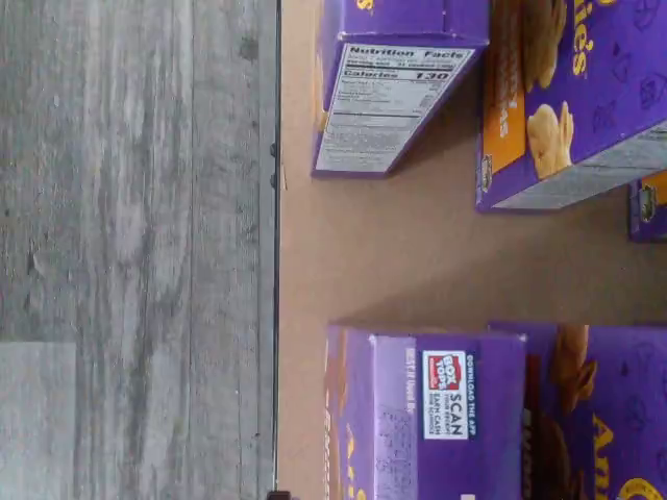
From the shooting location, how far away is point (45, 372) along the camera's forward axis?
436 mm

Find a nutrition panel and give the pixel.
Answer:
(390, 90)

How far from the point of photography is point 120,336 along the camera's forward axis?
1.447 ft

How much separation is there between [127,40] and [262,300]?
0.21 metres

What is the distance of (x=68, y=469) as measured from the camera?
1.419ft

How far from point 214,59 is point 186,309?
18.2 centimetres

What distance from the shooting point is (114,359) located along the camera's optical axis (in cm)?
44.0

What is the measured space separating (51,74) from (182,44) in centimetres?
9.5

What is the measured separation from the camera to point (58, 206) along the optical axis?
444 millimetres

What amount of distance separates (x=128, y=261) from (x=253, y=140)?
0.407 ft

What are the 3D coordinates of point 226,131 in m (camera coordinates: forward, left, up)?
(0.455, 0.084, 0.094)

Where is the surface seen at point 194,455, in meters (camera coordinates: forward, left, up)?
(0.438, 0.103, -0.135)

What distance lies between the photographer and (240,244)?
1.478ft

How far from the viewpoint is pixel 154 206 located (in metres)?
0.45

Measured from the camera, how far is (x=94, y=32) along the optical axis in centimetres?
45.4
